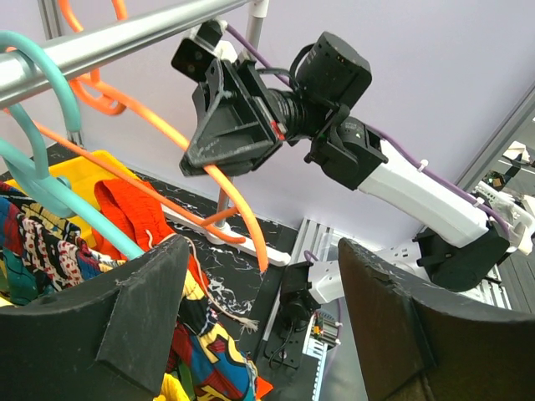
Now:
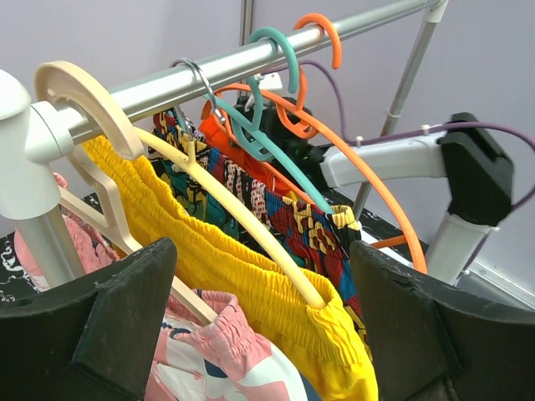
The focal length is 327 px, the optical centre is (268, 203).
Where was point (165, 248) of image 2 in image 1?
on the gripper
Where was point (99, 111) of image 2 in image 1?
out of view
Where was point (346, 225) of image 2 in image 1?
hidden
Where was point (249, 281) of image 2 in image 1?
hidden
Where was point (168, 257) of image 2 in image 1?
on the gripper
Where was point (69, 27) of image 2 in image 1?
out of view
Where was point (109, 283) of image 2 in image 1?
on the gripper
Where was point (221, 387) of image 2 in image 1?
out of view
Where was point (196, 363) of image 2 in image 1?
out of view
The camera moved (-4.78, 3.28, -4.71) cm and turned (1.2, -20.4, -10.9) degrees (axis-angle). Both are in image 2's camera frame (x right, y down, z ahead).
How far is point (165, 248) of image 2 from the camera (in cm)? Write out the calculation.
Same point in image 1: it moves with the camera, so can't triangulate
Depth by eye: about 12.9 cm
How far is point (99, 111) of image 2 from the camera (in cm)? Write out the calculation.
Same point in image 1: out of view, so can't triangulate
Depth by eye: about 14.0 cm
